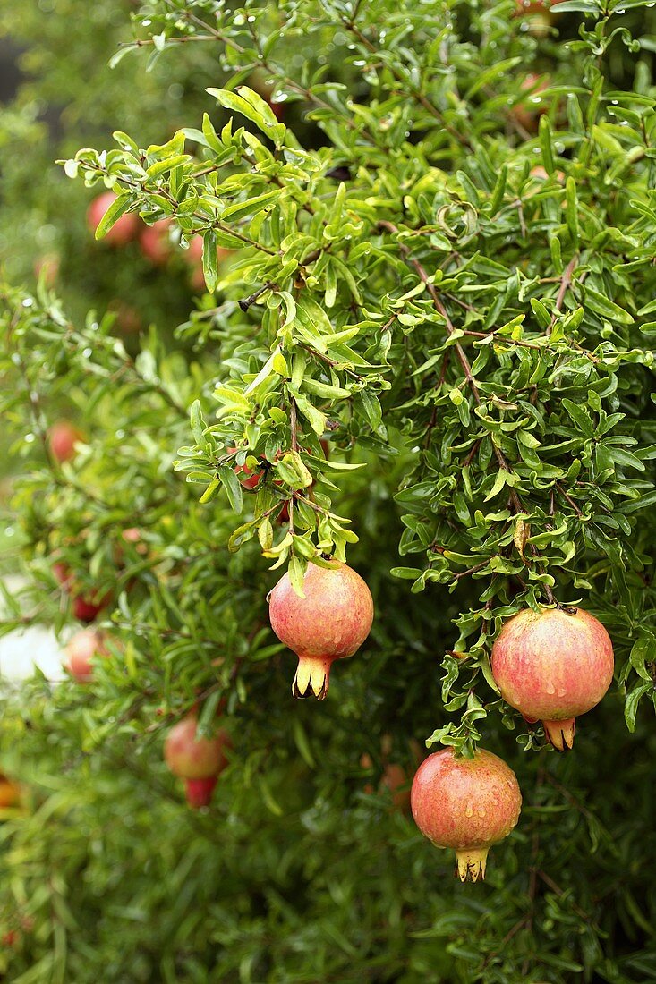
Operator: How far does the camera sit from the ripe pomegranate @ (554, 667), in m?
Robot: ~0.90 meters
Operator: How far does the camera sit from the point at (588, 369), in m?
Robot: ~0.97 meters
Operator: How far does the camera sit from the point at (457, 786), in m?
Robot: ~0.95 meters
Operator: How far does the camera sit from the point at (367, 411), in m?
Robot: ~0.99 meters
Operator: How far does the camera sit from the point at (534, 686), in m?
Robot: ~0.91 meters
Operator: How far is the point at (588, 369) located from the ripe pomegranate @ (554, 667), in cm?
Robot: ~22 centimeters
